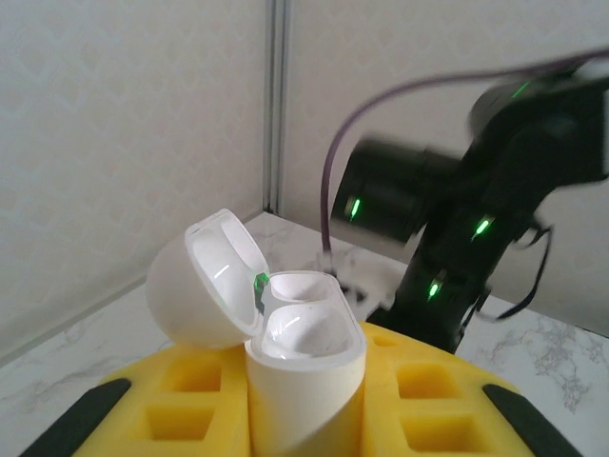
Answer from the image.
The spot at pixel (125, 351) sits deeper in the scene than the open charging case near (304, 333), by 404 mm.
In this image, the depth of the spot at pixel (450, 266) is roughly 259 mm.
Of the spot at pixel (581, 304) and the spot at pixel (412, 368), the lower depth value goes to the spot at pixel (412, 368).
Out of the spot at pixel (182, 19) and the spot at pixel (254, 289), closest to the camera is the spot at pixel (254, 289).
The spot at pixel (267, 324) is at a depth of 72 mm.
